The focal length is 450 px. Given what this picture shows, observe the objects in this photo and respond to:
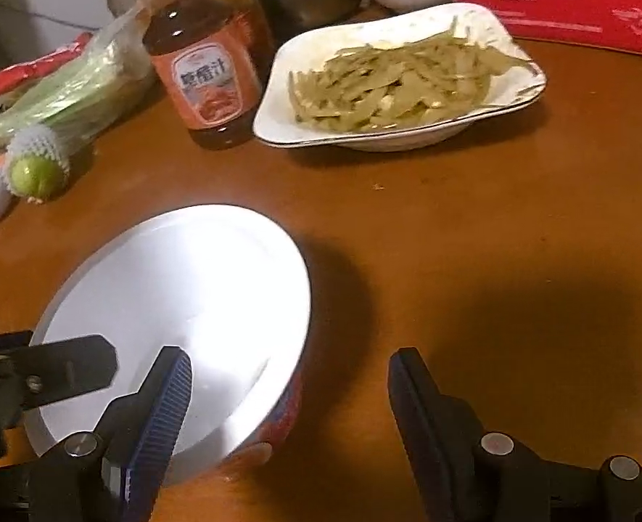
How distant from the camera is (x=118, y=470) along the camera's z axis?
0.227ft

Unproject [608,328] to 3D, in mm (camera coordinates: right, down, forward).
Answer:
(108, 26, 142)

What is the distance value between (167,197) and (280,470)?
0.194 metres

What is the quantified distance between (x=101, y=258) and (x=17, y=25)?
140.9 cm

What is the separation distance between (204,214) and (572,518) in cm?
14.9

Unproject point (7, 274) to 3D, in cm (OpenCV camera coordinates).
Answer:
(-23.3, 1.3, 27.6)

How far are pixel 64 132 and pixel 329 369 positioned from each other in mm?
342

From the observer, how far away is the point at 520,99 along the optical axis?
18.8cm

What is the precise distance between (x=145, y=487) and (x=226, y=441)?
2.8cm

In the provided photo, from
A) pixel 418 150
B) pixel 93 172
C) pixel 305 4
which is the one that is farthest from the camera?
pixel 305 4

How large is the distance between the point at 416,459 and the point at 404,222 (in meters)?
0.131

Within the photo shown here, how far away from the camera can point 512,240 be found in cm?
18.1

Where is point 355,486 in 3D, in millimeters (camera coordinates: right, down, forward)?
(12, 75, 135)

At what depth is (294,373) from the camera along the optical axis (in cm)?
11.0

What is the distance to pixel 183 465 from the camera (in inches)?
3.84

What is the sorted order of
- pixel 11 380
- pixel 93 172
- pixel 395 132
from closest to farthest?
pixel 11 380 → pixel 395 132 → pixel 93 172

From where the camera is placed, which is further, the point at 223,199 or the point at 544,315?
the point at 223,199

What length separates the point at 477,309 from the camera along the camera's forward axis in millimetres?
166

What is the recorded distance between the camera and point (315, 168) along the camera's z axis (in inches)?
9.88

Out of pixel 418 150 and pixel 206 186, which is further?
pixel 206 186

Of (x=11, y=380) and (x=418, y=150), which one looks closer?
(x=11, y=380)

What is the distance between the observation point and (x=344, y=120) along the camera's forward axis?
0.248 m

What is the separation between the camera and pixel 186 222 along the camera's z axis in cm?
16.3
